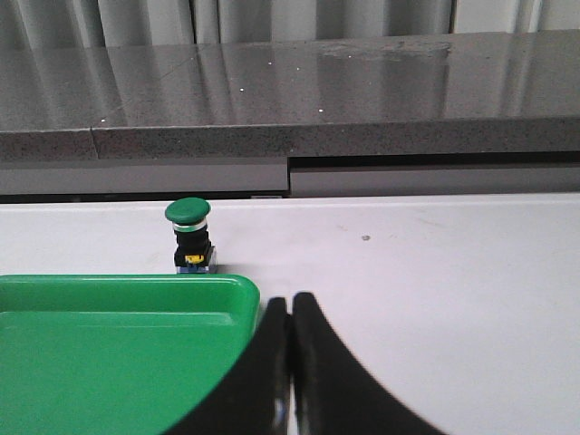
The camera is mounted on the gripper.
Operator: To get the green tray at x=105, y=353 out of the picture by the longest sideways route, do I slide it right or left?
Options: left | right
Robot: right
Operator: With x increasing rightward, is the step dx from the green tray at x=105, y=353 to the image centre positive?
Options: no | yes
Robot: yes
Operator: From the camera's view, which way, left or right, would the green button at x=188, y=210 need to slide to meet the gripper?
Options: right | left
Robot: right
